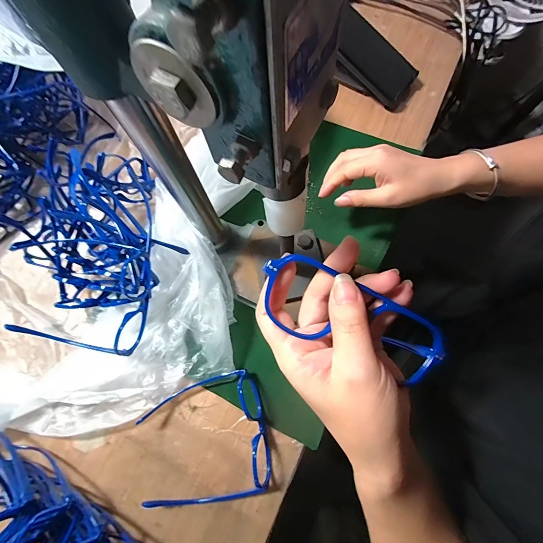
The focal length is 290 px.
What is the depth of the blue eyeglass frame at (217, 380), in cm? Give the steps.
Edge pixels: (206, 379), (205, 504)
True size ≈ 13.7 cm
Size in the image = √((206 - 205)² + (504 - 379)²) = 125 px
Distance = focal length × true size / size in the image = 290 × 13.7 / 125 = 31.8 cm
